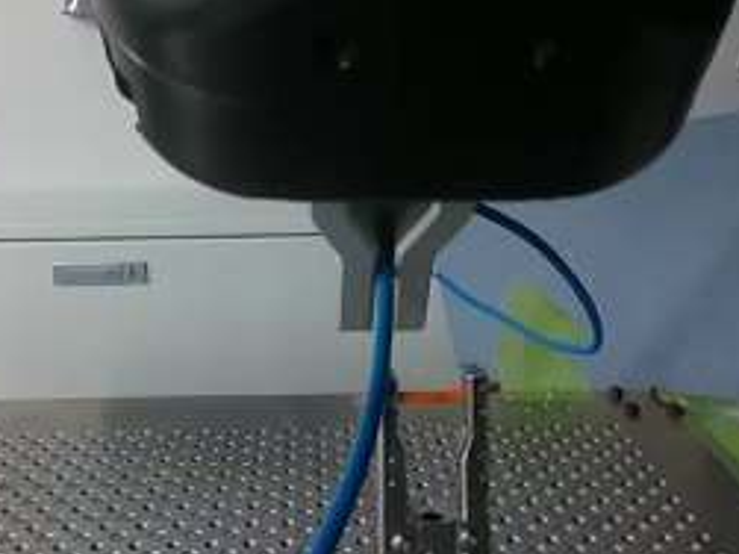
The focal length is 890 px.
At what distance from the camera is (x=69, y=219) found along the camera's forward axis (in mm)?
1110

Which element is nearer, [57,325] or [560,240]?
[560,240]

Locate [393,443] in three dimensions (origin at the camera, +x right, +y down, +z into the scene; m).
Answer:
(0.006, 0.046, 0.246)

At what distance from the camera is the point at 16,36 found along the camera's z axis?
1.278 meters

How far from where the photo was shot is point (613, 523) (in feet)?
1.642

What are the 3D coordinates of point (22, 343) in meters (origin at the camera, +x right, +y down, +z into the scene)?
(-0.440, 0.084, 1.110)

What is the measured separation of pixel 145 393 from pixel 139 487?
2.048 feet

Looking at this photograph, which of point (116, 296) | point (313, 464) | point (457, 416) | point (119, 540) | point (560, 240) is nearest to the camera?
point (119, 540)

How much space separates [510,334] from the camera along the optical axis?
2.271 feet

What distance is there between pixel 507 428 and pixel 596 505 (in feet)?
0.358

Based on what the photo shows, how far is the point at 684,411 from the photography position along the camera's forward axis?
2.115 ft

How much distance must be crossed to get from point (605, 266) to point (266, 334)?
0.417 m

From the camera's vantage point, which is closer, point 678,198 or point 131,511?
point 131,511

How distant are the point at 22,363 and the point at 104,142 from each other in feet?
1.237

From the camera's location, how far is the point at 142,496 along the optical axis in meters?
0.517

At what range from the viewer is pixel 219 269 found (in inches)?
43.30

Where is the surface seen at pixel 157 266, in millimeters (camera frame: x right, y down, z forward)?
(-263, -13, 1095)

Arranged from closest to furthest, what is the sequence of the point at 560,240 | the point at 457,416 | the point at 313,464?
1. the point at 313,464
2. the point at 457,416
3. the point at 560,240

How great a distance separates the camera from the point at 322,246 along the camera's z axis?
1.100m

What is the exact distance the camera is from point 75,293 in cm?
109.7

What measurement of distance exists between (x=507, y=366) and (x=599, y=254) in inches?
13.47

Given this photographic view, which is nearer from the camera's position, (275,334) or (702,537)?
(702,537)

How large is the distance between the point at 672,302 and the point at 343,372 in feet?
1.354
